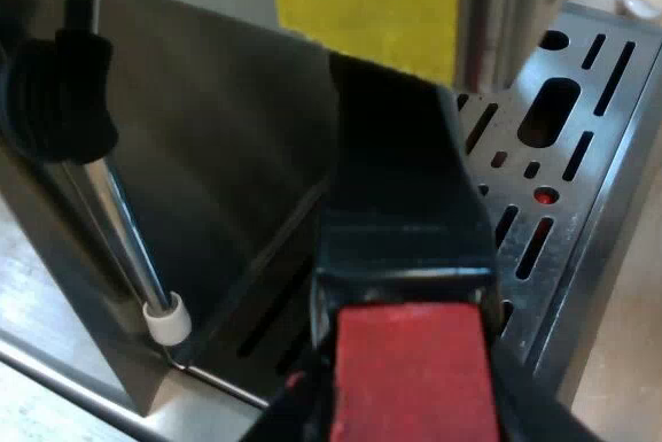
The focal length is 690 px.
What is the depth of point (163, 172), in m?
0.207
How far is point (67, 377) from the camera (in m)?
0.255
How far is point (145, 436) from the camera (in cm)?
24.2
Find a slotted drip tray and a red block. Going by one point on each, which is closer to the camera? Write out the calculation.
Slotted drip tray: at (567, 147), depth ≈ 32.6 cm
Red block: at (414, 431), depth ≈ 8.2 cm
Comparison: 8.2 < 32.6
Closer to the camera: red block
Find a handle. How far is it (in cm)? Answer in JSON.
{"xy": [636, 4], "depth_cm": 47.0}
